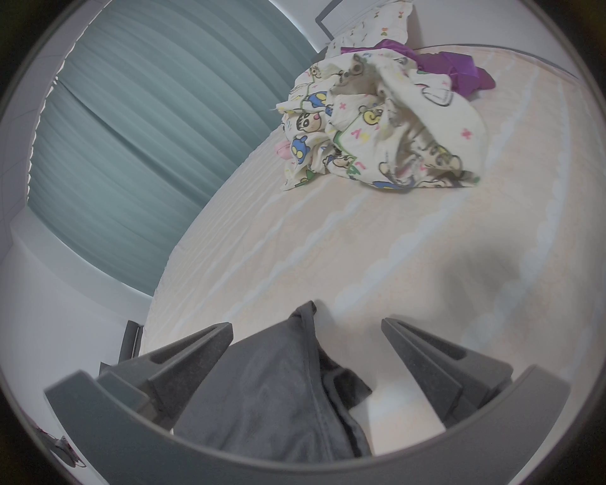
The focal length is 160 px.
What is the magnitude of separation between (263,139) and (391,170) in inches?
55.02

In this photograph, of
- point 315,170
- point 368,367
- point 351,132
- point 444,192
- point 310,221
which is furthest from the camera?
point 315,170

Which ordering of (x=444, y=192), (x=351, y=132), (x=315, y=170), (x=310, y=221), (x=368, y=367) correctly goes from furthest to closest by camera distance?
(x=315, y=170), (x=310, y=221), (x=351, y=132), (x=444, y=192), (x=368, y=367)

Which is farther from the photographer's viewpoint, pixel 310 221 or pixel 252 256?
pixel 252 256

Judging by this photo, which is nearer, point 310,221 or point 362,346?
point 362,346

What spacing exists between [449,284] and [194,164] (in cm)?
160.0

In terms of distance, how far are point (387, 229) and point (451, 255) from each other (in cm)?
5.4

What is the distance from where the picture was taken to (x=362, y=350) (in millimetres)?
95

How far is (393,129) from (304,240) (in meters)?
0.144

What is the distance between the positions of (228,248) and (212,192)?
129.6cm

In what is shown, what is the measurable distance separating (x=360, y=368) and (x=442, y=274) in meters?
0.082

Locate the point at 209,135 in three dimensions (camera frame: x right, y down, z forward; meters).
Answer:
(-0.735, -0.848, 1.040)

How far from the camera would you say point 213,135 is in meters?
1.054

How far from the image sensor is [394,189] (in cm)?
14.4

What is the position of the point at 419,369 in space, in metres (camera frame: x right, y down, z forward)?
(0.052, 0.057, 0.052)

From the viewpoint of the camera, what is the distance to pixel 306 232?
0.631 feet

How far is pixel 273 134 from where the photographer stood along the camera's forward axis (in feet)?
2.709

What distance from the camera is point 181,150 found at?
3.360ft

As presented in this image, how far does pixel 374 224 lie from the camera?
0.139 meters

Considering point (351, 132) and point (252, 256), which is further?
point (252, 256)

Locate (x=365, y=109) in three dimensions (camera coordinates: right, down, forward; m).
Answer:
(0.065, -0.138, 0.135)

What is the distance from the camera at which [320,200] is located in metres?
0.209

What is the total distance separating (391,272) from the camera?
0.362 feet
